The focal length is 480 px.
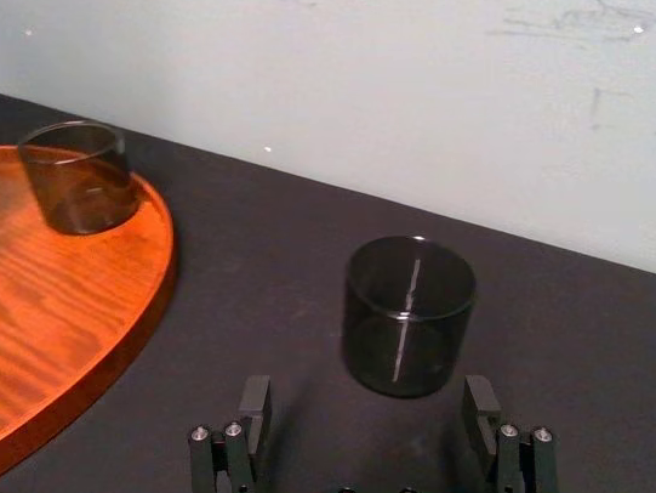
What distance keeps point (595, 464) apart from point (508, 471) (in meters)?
0.118

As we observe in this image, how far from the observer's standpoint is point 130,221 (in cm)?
37.0

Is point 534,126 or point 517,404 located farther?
point 534,126

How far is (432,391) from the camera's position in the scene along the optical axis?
9.88 inches

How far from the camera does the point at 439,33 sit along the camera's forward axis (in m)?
0.339

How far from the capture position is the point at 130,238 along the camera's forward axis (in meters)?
0.353

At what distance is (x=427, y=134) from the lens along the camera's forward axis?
1.253 ft

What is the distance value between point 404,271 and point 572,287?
14.0cm

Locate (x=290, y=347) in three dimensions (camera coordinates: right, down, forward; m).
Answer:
(-0.022, 0.059, 0.278)

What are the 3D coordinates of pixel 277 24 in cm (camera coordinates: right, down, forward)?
(-4.2, -18.2, 39.3)

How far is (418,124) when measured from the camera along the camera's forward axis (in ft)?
1.250

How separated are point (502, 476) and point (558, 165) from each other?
0.898ft

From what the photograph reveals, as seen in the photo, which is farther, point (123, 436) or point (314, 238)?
point (314, 238)

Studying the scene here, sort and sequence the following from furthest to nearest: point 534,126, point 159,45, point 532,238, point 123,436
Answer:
point 159,45 → point 532,238 → point 534,126 → point 123,436

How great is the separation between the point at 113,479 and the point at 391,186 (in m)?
0.300

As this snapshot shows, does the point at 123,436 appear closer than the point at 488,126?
Yes

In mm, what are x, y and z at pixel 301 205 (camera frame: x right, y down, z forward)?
(-22, -35, 408)

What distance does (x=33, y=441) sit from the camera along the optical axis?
8.59 inches

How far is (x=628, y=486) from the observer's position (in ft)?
0.701

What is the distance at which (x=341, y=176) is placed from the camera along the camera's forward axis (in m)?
0.439

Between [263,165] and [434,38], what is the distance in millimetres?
204

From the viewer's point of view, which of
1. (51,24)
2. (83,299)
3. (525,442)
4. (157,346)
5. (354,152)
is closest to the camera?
(525,442)

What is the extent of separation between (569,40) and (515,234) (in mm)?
153
